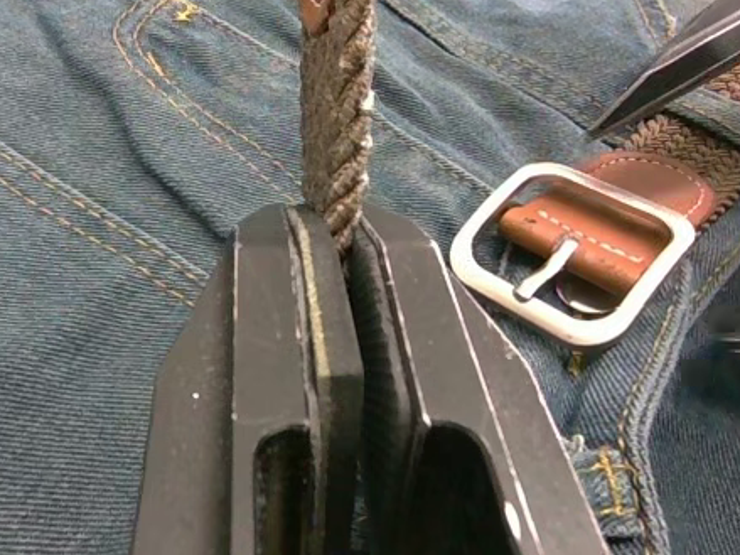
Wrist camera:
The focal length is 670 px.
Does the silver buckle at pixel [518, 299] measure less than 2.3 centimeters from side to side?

nope

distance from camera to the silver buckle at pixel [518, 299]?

0.145 meters

